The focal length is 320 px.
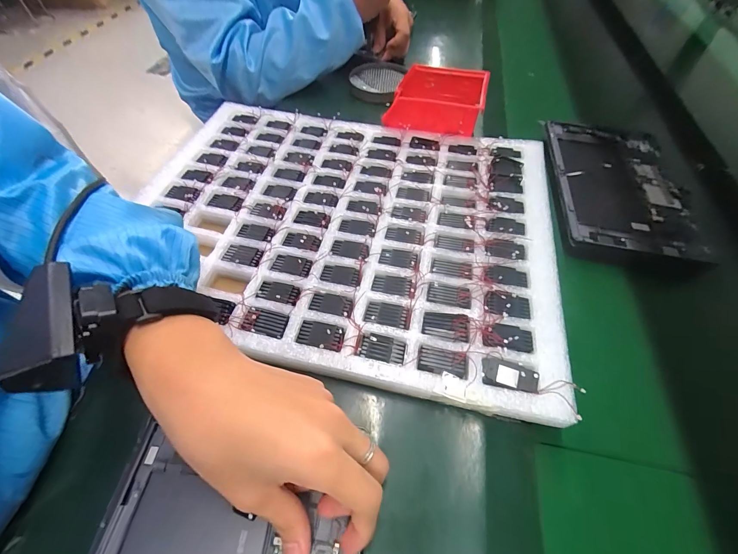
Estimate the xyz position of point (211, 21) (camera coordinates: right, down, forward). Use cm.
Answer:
(-25.8, -41.9, 52.5)

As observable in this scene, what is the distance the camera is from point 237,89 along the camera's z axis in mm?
572

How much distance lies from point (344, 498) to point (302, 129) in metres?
0.471

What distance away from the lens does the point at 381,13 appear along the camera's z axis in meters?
0.645

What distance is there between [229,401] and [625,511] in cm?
52.0

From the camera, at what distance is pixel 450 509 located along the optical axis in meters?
0.240

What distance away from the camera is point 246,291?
12.16 inches

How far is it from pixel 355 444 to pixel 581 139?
22.19 inches

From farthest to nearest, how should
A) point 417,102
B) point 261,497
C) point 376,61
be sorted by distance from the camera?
1. point 376,61
2. point 417,102
3. point 261,497

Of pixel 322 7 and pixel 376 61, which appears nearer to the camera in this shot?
pixel 322 7

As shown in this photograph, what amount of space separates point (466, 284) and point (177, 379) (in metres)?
0.250

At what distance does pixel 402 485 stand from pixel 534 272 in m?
0.230

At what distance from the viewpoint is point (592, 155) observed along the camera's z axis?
478mm

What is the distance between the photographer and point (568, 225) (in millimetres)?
382

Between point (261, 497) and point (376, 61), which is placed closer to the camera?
point (261, 497)

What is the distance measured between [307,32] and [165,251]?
0.509m

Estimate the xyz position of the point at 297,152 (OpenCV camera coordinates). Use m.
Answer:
(-0.100, -0.172, 0.444)

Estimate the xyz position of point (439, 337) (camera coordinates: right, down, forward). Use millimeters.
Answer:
(63, 54, 287)

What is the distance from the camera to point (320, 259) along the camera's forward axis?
1.090 feet

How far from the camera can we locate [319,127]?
0.489 m

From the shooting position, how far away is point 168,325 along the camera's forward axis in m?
0.203

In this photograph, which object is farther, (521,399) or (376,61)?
(376,61)

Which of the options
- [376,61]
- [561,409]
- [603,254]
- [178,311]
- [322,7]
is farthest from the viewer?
[376,61]
